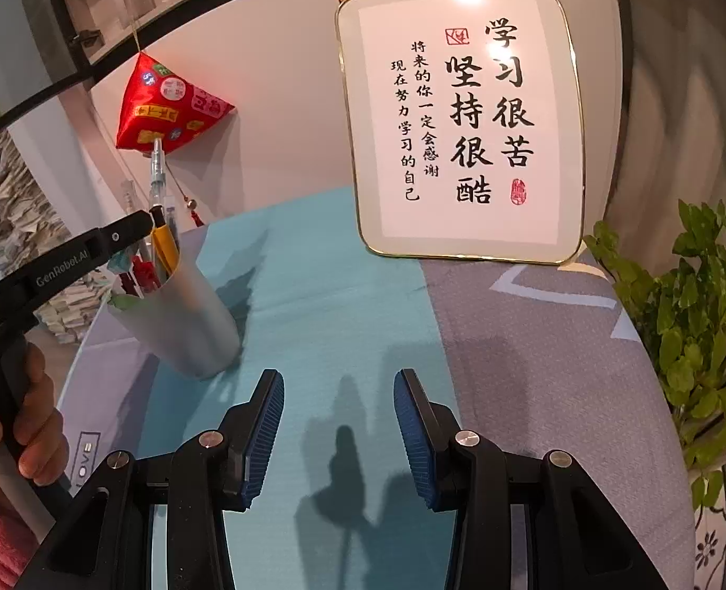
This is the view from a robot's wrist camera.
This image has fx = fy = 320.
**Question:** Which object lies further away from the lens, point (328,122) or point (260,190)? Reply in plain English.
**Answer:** The more distant is point (260,190).

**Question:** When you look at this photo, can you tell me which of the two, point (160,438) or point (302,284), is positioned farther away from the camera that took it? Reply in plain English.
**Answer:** Point (302,284) lies farther out.

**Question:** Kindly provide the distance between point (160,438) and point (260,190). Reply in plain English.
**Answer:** That's roughly 20.3 in.

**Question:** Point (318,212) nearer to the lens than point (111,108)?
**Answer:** yep

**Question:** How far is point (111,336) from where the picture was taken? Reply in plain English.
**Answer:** Its depth is about 11.7 in.

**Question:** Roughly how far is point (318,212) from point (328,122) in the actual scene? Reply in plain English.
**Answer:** Approximately 9.9 in.

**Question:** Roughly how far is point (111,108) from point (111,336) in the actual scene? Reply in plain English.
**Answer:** About 18.9 in, straight-line.

